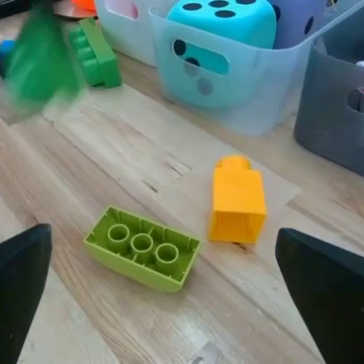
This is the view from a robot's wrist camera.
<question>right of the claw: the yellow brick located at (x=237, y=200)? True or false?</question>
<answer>true</answer>
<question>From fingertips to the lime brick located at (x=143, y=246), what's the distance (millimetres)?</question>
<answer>about 94 mm</answer>
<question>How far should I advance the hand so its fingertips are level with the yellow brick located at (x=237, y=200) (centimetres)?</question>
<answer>about 9.0 cm</answer>
